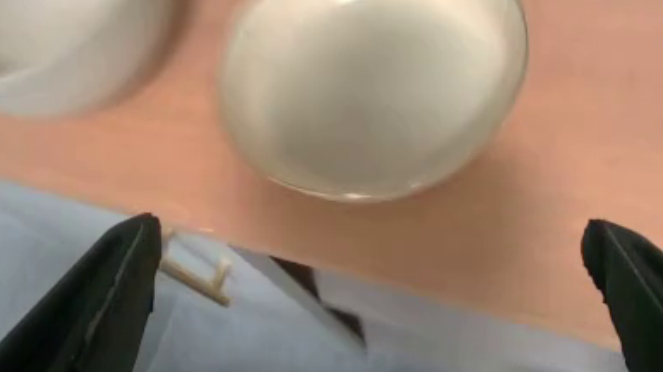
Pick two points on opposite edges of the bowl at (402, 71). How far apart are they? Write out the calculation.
True size ≈ 15.8 cm
Edge pixels: (222, 71), (524, 71)
Apparent size = 524 - 222 = 302 px
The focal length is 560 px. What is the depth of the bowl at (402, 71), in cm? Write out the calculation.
Depth = focal length * true size / apparent size = 560 * 15.8 / 302 = 29.3 cm
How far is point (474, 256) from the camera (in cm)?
26.1
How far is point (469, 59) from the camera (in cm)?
29.1
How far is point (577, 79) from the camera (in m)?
0.290
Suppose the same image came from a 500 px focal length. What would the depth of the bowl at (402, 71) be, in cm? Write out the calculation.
Depth = focal length * true size / apparent size = 500 * 15.8 / 302 = 26.2 cm
